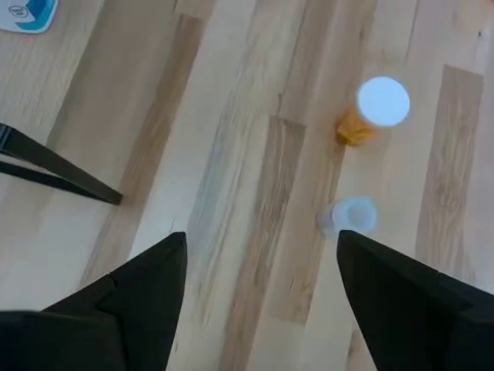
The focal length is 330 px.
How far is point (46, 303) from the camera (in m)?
0.30
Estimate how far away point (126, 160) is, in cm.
32.7
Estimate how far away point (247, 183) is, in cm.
32.9
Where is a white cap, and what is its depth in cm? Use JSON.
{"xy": [383, 97], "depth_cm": 28.2}
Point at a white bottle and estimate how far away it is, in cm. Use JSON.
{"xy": [19, 15], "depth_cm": 17.0}
